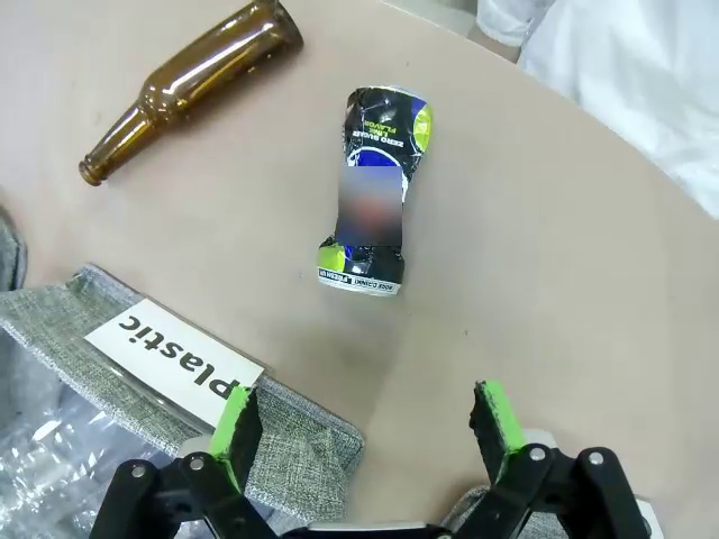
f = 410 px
camera depth of the point at (x=570, y=506) (cm)	8.9
farther object (the point at (x=174, y=422) | the point at (x=53, y=130))	point at (x=53, y=130)
the point at (x=251, y=521) depth (cm)	7.4
camera range to the point at (x=276, y=386) (cm)	28.8
distance camera to the point at (x=452, y=112) (cm)	28.0
the point at (x=513, y=345) distance from lens (cm)	28.5
Euclidean the point at (x=251, y=521)–the point at (x=174, y=422) (cm)	14.5
